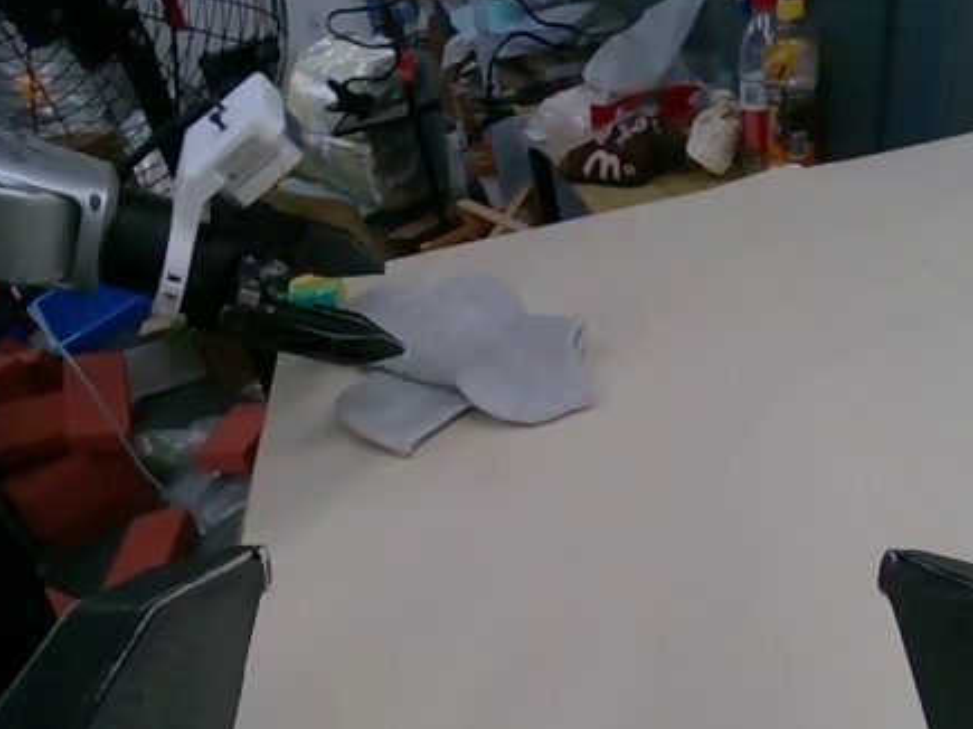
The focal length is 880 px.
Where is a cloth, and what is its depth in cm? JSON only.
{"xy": [499, 358], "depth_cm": 47.7}
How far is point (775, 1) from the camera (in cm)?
89.5
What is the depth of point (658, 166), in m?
1.073
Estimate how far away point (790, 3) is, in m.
0.885
